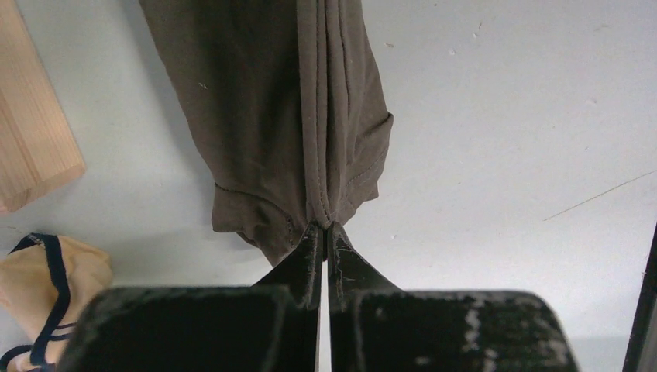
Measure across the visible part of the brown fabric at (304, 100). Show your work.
True size ≈ 10.8 cm
Edge pixels: (193, 137), (378, 76)
Size in pixels = √((378 - 193)² + (137 - 76)²) = 195 px
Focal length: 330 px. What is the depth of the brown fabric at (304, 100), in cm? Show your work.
Distance = focal length · true size / size in pixels = 330 · 10.8 / 195 = 18.3 cm
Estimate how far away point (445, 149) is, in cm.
19.8
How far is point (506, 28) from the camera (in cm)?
17.1
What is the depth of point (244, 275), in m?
0.236
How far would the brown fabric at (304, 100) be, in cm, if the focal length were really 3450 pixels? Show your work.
Distance = focal length · true size / size in pixels = 3450 · 10.8 / 195 = 191.1 cm
